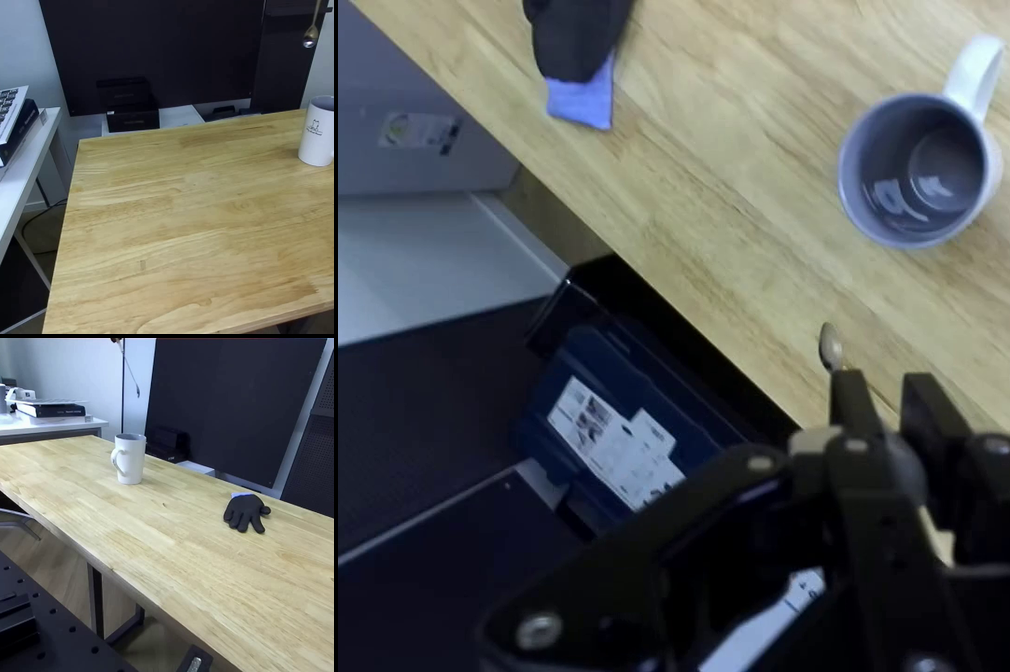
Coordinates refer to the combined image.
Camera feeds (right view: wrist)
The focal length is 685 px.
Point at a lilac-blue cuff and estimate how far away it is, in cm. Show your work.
Location: (583, 97)
Opposite edges: (548, 90), (611, 92)
Apparent span = sqrt((611 - 548)^2 + (92 - 90)^2) = 63 px
Real span ≈ 5.5 cm
Depth = focal length * real span / apparent span = 685 * 5.5 / 63 = 59.8 cm
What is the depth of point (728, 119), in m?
0.55
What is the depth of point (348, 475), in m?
0.88
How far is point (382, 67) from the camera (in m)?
1.14
